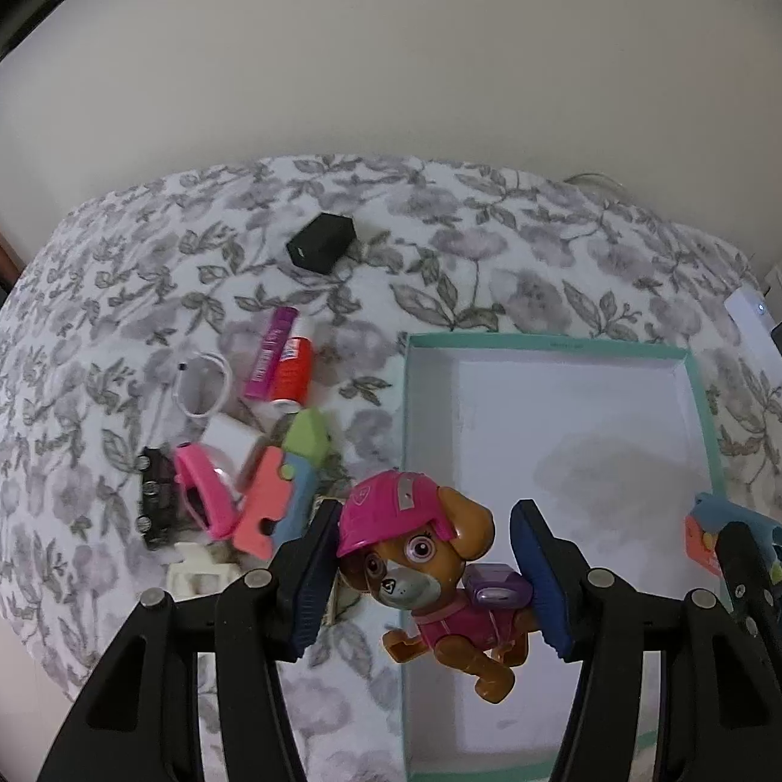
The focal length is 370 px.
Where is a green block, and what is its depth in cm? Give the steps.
Pixel: (307, 438)
Edge pixels: (299, 456), (321, 415)
Size in the image = √((321 − 299)² + (456 − 415)²) = 47 px
Real size ≈ 3.2 cm
Depth = focal length × real size / size in the image = 370 × 3.2 / 47 = 25.2 cm
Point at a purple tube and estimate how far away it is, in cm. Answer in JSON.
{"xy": [257, 387], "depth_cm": 25.7}
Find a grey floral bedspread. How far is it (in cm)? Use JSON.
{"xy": [160, 270], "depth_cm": 32.3}
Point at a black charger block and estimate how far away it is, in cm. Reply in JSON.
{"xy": [324, 240], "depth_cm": 28.6}
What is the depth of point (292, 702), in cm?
18.0
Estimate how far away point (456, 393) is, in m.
0.263
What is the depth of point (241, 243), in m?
0.330
